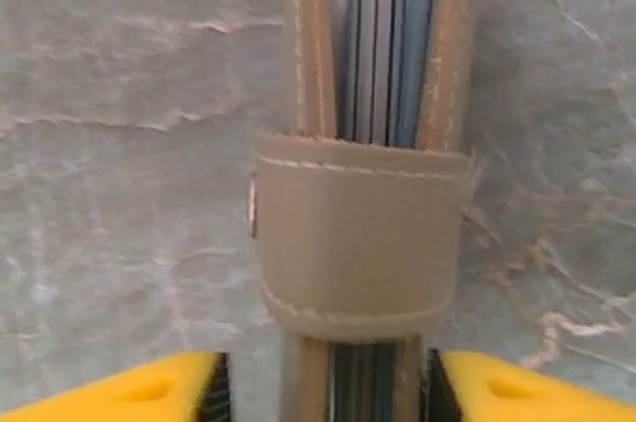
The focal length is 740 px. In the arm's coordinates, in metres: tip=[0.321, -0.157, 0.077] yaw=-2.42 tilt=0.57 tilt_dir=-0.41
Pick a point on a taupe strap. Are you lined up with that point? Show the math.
Taupe strap: pixel (361, 282)
Going straight down, the gripper lands at: (327, 387)
Offset right in the picture: about 0.006 m
Offset up in the picture: about 0.015 m
Picture right, in the arm's axes = (cos(yaw), sin(yaw)) = (cos(-2.42), sin(-2.42)) = (-0.751, -0.661)
Picture up, in the arm's axes = (-sin(yaw), cos(yaw)) = (0.661, -0.751)
Move = offset right * picture right + offset up * picture up = 0.006 * (-0.751, -0.661) + 0.015 * (0.661, -0.751) = (0.005, -0.015) m
Target = tip + move = (0.321, -0.157) + (0.005, -0.015) = (0.326, -0.172) m
Distance to move = sqrt(0.005^2 + (-0.015)^2) = 0.016 m
Lined up (within 0.02 m)? 0.016 < 0.02, so yes
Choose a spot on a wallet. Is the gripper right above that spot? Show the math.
Wallet: pixel (365, 228)
Going straight down, the gripper lands at: (327, 387)
Offset right in the picture: about 0.007 m
Offset up in the picture: about 0.020 m
Picture right, in the arm's axes = (cos(yaw), sin(yaw)) = (cos(-2.42), sin(-2.42)) = (-0.751, -0.661)
Picture up, in the arm's axes = (-sin(yaw), cos(yaw)) = (0.661, -0.751)
Move = offset right * picture right + offset up * picture up = 0.007 * (-0.751, -0.661) + 0.020 * (0.661, -0.751) = (0.008, -0.020) m
Target = tip + move = (0.321, -0.157) + (0.008, -0.020) = (0.329, -0.177) m
Distance to move = sqrt(0.008^2 + (-0.020)^2) = 0.022 m
Lined up (within 0.02 m)? 0.022 >= 0.02, so no
